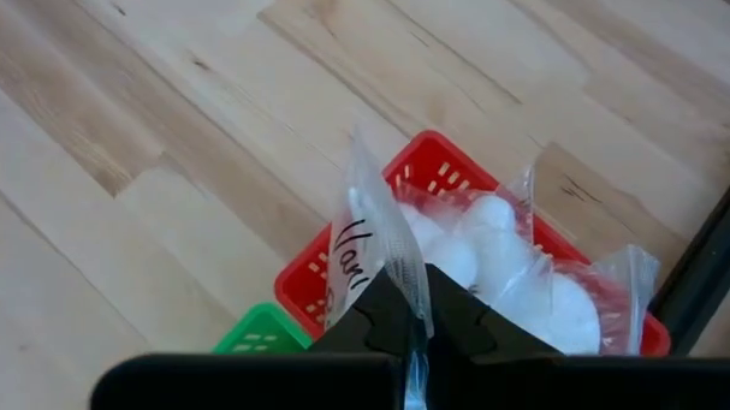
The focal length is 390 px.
Please tell me the depth of the surface at (30, 230) as seen from the camera.
A: 149 millimeters
B: 245 millimeters
C: 54 millimeters
D: 90 millimeters
B
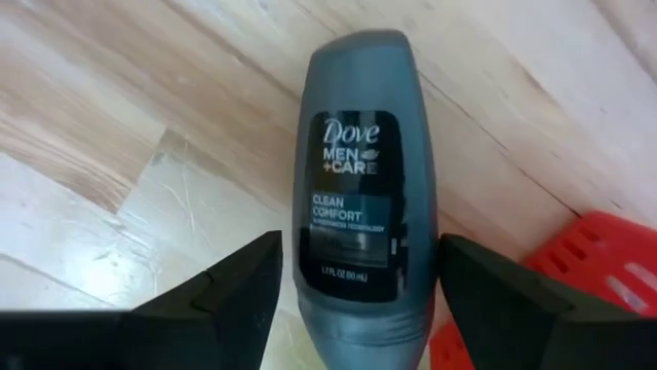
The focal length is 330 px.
Please tell me the depth of the surface at (261, 71) as seen from the camera.
A: 106 millimeters
B: 204 millimeters
C: 55 millimeters
A
